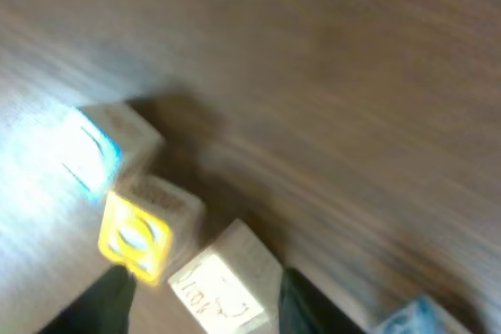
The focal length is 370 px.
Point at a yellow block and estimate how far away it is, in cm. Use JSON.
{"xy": [135, 235], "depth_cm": 14.6}
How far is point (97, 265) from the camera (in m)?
0.20
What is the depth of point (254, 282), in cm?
13.5
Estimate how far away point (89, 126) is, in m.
0.15
